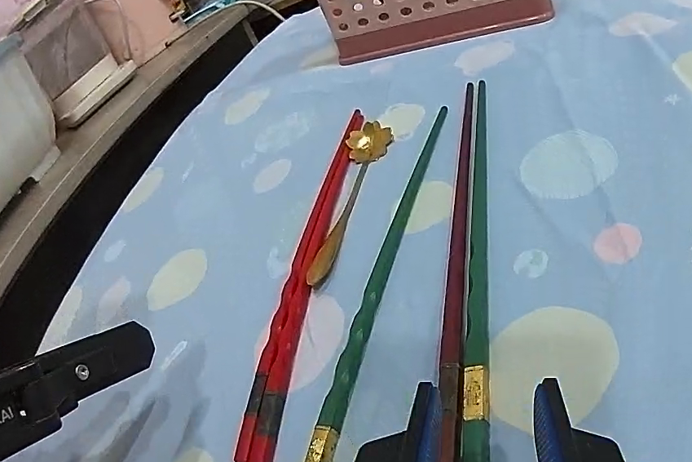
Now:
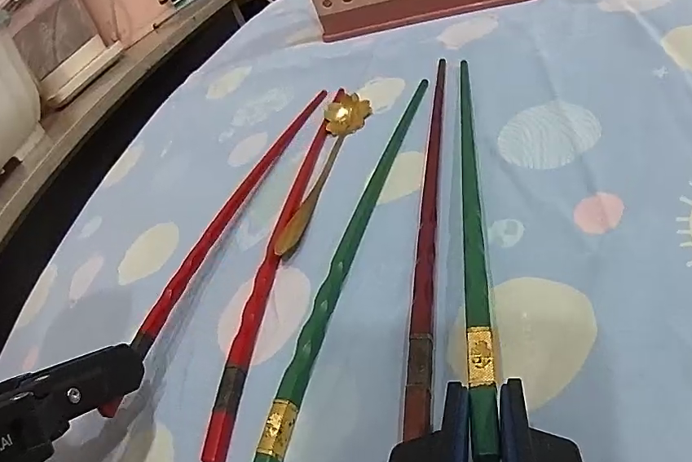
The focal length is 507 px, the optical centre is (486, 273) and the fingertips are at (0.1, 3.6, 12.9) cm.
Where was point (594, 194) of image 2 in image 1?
[613, 224]
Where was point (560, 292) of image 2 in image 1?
[584, 321]
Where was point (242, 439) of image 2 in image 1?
out of view
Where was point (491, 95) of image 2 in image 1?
[511, 123]
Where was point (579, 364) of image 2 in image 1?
[602, 389]
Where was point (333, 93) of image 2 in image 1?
[353, 119]
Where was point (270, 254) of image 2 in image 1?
[300, 282]
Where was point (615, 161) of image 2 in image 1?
[632, 190]
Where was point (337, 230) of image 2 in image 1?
[367, 260]
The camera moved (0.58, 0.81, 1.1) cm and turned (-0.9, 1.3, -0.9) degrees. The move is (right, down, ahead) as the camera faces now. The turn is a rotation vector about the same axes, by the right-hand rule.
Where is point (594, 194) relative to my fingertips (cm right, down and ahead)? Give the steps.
In image 1: (613, 224)
Lens distortion: small
Corrected for the turn = (613, 224) rotated by (0.9, -1.3, 0.9) degrees = (602, 218)
Disparity in y = 218 - 194 = 24 px
Pixels from centre = 218 - 273 = -55 px
Depth = (focal length · move down - pixels from centre · move ahead) / disparity = (507 · 0.81 - (-55) · 1.1) / 24 = (410.67 - (-60.5)) / 24 = 471.17 / 24 = 19.6 cm
Right of the camera = (x - centre x) · depth / focal length = (594 - 486) · 19.6 / 507 = 4.2 cm
Down from the camera = (y - centre y) · depth / focal length = (194 - 273) · 19.6 / 507 = -3.1 cm
Offset = (right, down, depth) - fingertips = (4.2, -3.1, 19.6) - (0.1, 3.6, 12.9) = (4.1, -6.7, 6.7) cm
Is that point where the fingertips would close? no
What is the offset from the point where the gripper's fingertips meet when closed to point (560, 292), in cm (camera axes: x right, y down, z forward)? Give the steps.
In image 1: (584, 321)
Lens distortion: small
Corrected for the turn = (584, 321) rotated by (0.9, -1.3, 0.9) degrees = (571, 314)
Disparity in y = 314 - 292 = 22 px
Pixels from centre = 314 - 273 = 41 px
Depth = (focal length · move down - pixels from centre · move ahead) / disparity = (507 · 0.81 - 41 · 1.1) / 22 = (410.67 - 45.1) / 22 = 365.57 / 22 = 16.6 cm
Right of the camera = (x - centre x) · depth / focal length = (560 - 486) · 16.6 / 507 = 2.4 cm
Down from the camera = (y - centre y) · depth / focal length = (292 - 273) · 16.6 / 507 = 0.6 cm
Offset = (right, down, depth) - fingertips = (2.4, 0.6, 16.6) - (0.1, 3.6, 12.9) = (2.3, -3.0, 3.7) cm
Is that point where the fingertips would close? no
